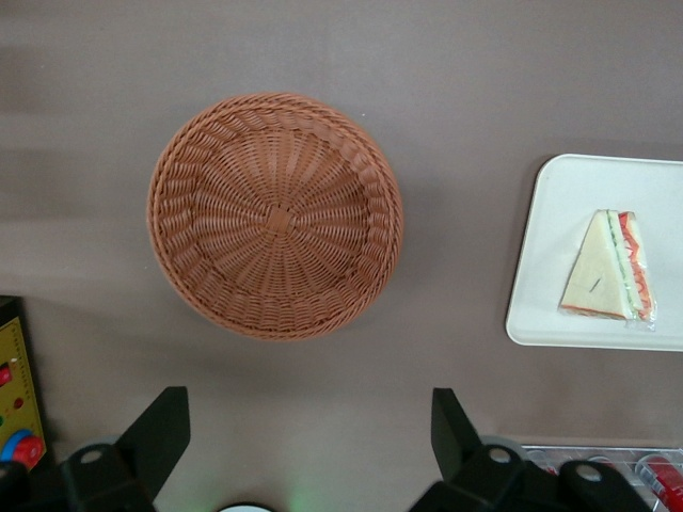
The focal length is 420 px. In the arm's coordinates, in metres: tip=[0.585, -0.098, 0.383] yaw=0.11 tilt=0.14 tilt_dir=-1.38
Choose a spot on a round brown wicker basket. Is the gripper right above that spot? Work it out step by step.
Round brown wicker basket: pixel (275, 213)
Going straight down, the gripper lands at: (328, 213)
Error right in the picture: about -0.066 m
Error up in the picture: about 0.000 m
Picture right, in the arm's axes = (cos(yaw), sin(yaw)) = (cos(0.11), sin(0.11)) = (0.994, 0.110)
Picture up, in the arm's axes = (-sin(yaw), cos(yaw)) = (-0.110, 0.994)
Move = error right * picture right + error up * picture up = -0.066 * (0.994, 0.110) + 0.000 * (-0.110, 0.994) = (-0.066, -0.007) m
Target = tip + move = (0.585, -0.098) + (-0.066, -0.007) = (0.519, -0.105) m
Length of the move = sqrt((-0.066)^2 + (-0.007)^2) = 0.066 m
Lined up (within 0.02 m)? 0.066 >= 0.02, so no
